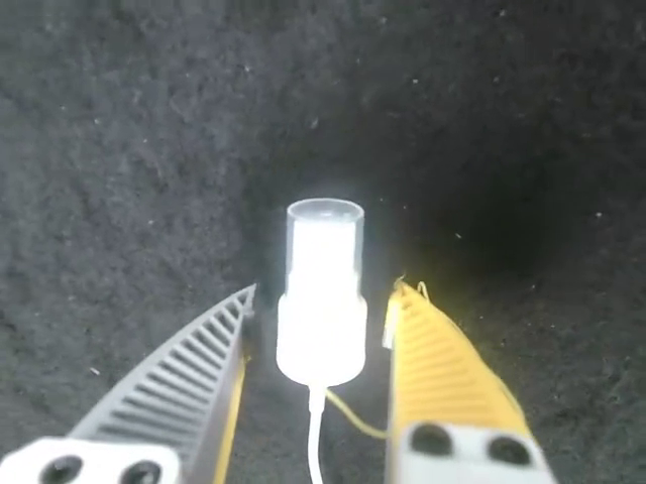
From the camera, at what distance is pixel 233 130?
4.22 inches

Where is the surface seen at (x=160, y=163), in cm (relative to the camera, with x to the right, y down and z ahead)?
(-3.6, -1.7, 11.1)

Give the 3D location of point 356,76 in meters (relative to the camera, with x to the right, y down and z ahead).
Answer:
(0.010, -0.035, 0.102)

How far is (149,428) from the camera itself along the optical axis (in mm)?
82

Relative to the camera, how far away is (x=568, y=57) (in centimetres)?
10.1

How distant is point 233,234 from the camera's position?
0.118 m

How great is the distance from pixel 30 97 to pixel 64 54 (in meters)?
0.013

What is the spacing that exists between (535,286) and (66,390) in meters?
0.141

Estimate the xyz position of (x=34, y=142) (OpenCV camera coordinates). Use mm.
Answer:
(-66, -22, 109)

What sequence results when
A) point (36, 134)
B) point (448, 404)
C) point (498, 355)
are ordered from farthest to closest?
point (498, 355)
point (36, 134)
point (448, 404)

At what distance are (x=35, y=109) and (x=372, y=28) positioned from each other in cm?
7.8

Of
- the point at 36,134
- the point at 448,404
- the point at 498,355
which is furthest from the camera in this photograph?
the point at 498,355

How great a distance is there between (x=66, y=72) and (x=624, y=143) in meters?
0.130

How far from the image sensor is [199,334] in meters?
0.105

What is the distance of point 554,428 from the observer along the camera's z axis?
14.6 cm

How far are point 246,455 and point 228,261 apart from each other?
0.073m

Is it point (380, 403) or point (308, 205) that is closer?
point (308, 205)

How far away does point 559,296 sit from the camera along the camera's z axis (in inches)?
5.02

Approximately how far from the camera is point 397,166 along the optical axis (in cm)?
11.1

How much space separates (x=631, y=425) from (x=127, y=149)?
0.557 feet

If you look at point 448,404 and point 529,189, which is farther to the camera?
point 529,189

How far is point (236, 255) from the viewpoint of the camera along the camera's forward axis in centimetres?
12.1

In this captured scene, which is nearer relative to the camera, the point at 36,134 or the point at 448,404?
the point at 448,404
